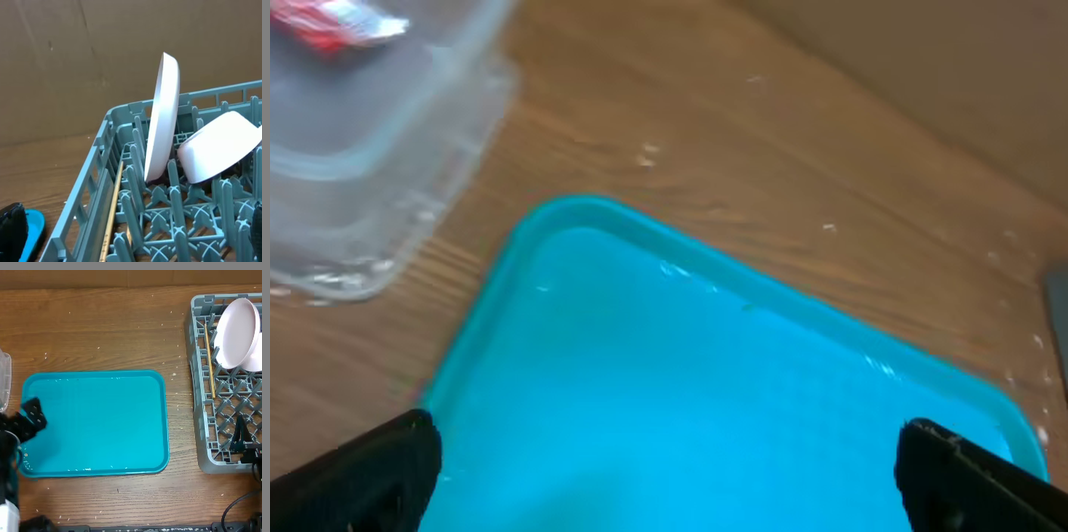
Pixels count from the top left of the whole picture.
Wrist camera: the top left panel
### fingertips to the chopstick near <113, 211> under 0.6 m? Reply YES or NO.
YES

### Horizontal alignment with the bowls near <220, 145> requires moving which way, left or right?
right

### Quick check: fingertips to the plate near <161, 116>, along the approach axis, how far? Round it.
0.17 m

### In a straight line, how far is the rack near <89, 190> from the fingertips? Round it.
0.22 m

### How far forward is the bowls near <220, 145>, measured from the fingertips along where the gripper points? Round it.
0.18 m

